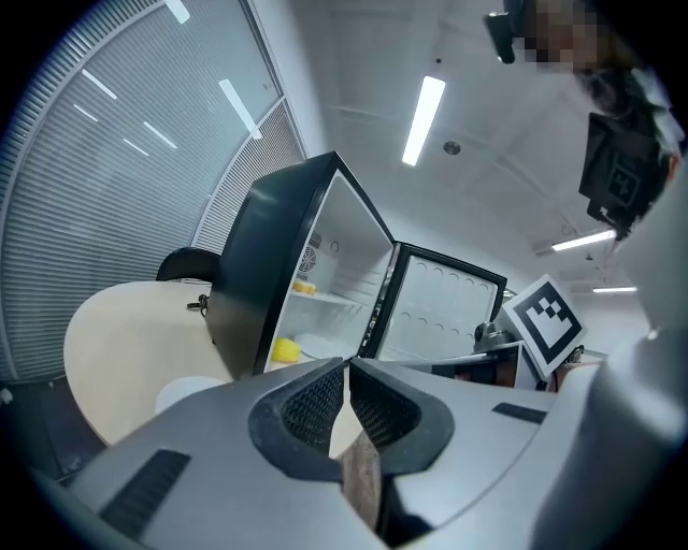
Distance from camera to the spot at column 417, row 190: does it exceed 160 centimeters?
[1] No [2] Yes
[2] Yes
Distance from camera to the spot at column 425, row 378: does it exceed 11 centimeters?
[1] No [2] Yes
[1] No
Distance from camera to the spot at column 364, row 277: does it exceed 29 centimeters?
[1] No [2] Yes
[2] Yes
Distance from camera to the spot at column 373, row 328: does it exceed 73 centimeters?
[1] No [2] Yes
[1] No
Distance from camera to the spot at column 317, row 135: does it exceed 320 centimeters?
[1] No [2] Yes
[1] No
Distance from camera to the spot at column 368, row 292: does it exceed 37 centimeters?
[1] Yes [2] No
[1] Yes
